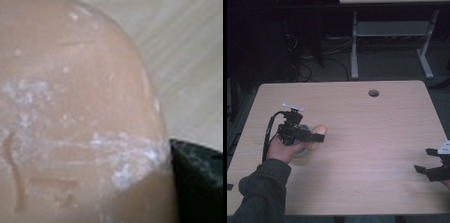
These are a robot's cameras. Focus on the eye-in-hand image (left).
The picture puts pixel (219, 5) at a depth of 0.417 meters.
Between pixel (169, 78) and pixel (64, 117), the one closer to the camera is pixel (64, 117).
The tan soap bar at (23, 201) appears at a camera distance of 0.072 meters.
